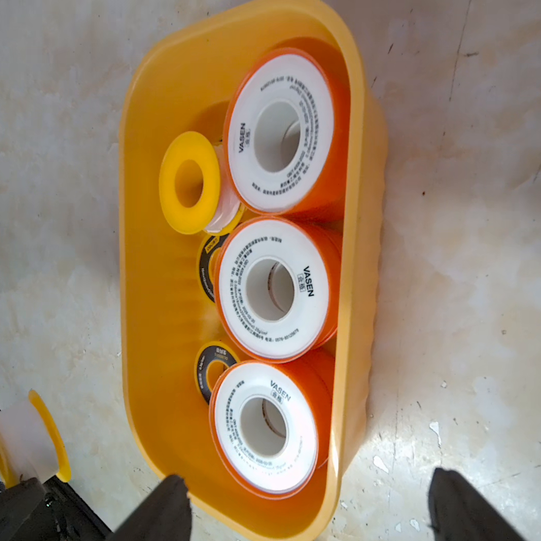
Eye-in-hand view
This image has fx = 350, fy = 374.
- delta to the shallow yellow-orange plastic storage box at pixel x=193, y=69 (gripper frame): left by 70 mm, up by 108 mm, forward by 171 mm
